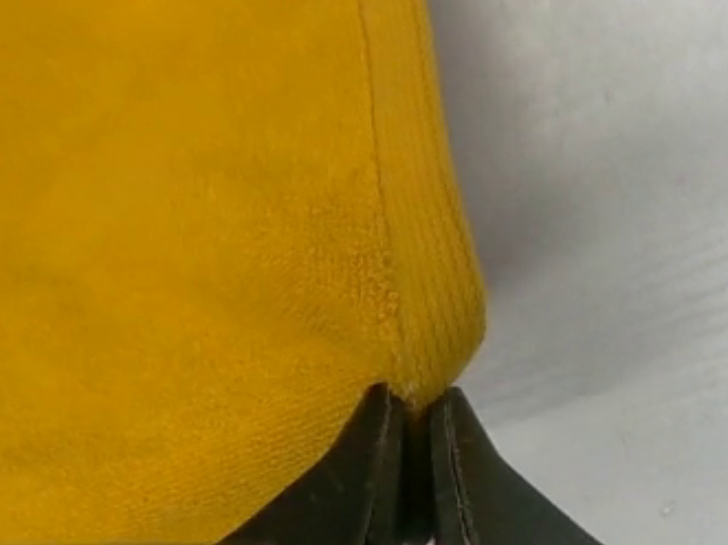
Give the depth of the spot at pixel (654, 216) relative to the camera. (Unit: centimetres) Digits only.
21.8
Checking: how far is the spot at pixel (40, 486) from my camera right now (centimetres)? Digits only.
23.9
what depth is the spot at pixel (278, 183) at
(Unit: centimetres) Digits only.
21.2
